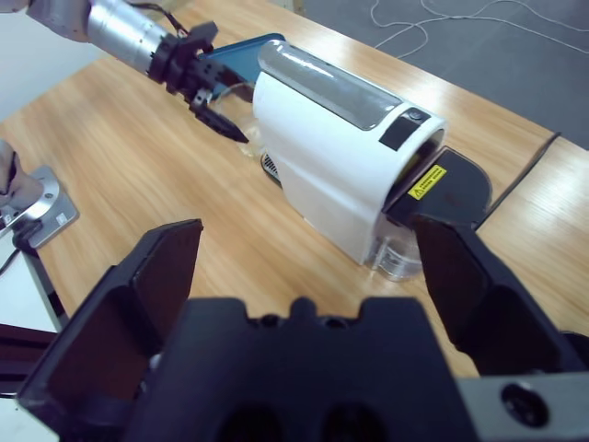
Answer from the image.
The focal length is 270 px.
lens-to-point x=78, y=427 distance: 4.9 centimeters.
true distance point x=337, y=150 to point x=563, y=319: 37.6 centimeters.
nearer item, point x=337, y=150 vs point x=13, y=224: Point x=337, y=150.
point x=123, y=240 / point x=540, y=197 distance: 69.6 centimeters.
point x=563, y=319/point x=540, y=197 farther from lens: Point x=540, y=197.
